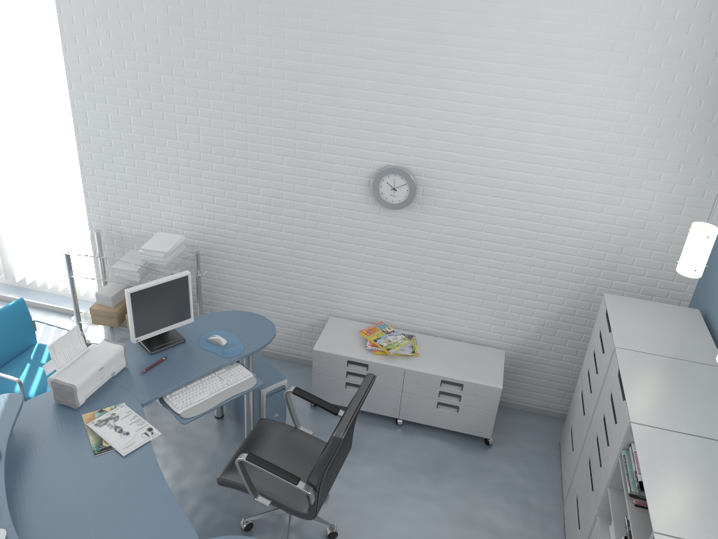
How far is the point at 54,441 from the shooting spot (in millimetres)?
2831

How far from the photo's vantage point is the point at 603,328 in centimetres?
347

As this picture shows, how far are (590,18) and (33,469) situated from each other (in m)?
3.44

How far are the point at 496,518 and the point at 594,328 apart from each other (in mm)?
1254

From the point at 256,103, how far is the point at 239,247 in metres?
1.04

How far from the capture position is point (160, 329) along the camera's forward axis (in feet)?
11.3

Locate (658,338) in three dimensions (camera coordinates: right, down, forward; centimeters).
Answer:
(155, 36, 323)

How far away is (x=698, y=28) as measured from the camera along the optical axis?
3148 millimetres

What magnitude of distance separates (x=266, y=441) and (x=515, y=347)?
6.03ft

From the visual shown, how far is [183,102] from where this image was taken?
13.2 feet

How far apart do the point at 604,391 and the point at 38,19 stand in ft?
13.5

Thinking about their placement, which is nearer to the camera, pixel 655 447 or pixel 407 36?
pixel 655 447

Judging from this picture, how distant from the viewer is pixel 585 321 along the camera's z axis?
13.2 ft

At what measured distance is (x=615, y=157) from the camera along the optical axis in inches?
139

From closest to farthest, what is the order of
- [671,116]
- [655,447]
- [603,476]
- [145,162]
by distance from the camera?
[655,447]
[603,476]
[671,116]
[145,162]

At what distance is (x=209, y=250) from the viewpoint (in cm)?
449

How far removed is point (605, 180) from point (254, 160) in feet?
7.12

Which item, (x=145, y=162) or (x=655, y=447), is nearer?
(x=655, y=447)

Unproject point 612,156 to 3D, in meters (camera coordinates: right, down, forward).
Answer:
(1.44, -0.64, 3.52)

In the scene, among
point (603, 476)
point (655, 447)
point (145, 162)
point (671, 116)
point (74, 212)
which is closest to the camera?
point (655, 447)

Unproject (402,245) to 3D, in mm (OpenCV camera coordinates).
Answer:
(284, -155, 4096)

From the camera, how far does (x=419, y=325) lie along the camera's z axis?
4.34 metres

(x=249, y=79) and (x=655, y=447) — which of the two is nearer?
(x=655, y=447)
